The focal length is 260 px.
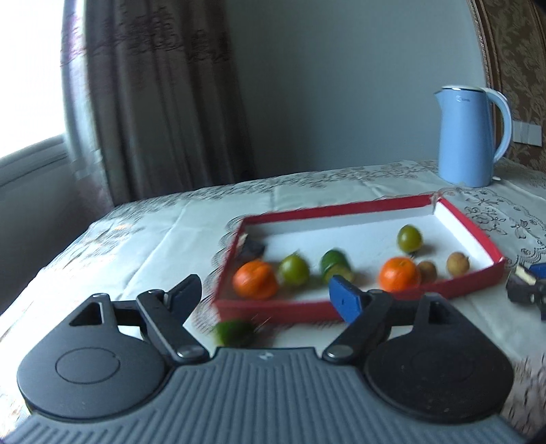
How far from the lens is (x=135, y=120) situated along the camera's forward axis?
711 millimetres

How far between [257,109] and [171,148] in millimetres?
574

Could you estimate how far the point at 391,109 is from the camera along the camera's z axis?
3.323ft

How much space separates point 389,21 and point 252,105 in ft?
2.788

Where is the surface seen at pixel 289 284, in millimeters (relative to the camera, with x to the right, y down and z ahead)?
(26, 74, 273)

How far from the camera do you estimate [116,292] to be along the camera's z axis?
0.297m

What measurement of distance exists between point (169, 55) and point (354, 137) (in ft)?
2.983

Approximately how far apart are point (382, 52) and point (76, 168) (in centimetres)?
134.0

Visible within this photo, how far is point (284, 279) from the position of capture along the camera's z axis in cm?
26.1

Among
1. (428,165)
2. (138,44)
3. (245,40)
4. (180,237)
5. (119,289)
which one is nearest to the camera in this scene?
(119,289)

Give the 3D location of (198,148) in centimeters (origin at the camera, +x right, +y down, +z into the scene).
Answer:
(-27.8, -28.4, 100.4)

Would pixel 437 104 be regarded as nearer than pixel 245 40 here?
Yes

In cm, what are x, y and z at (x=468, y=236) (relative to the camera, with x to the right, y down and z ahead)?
(26.6, 2.6, 25.6)

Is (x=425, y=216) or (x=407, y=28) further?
(x=407, y=28)

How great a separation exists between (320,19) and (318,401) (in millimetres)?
1368

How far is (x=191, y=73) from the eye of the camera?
1040mm

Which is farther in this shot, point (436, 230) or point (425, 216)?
point (425, 216)

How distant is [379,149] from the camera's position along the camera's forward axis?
1.117m

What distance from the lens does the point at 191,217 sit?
0.504m

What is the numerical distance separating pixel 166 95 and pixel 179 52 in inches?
8.16

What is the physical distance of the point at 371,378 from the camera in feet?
0.155

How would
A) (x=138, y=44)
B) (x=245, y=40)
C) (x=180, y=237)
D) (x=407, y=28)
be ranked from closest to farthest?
(x=180, y=237), (x=138, y=44), (x=407, y=28), (x=245, y=40)

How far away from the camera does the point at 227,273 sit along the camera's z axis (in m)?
0.275
